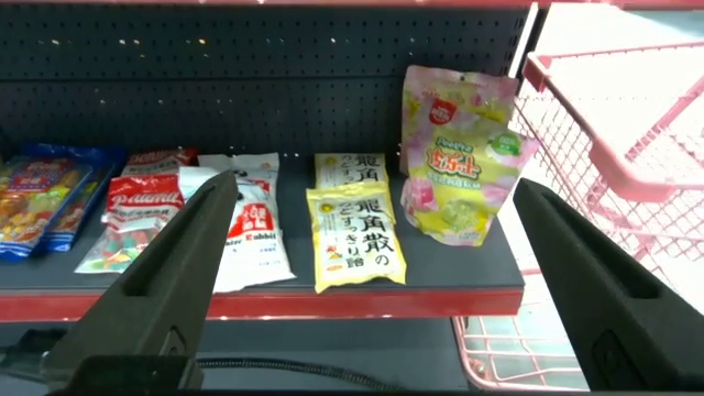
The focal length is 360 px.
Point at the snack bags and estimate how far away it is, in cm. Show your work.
Location: (352, 224)
Edge pixels: (314, 239), (393, 231)
Span in pixels = √((393 − 314)² + (239 − 231)²) = 79 px
Actual span ≈ 11.7 cm
Distance from the camera = focal length × actual span / span in pixels = 360 × 11.7 / 79 = 53.3 cm
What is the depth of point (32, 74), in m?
0.556
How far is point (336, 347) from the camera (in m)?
0.819
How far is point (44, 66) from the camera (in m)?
0.549
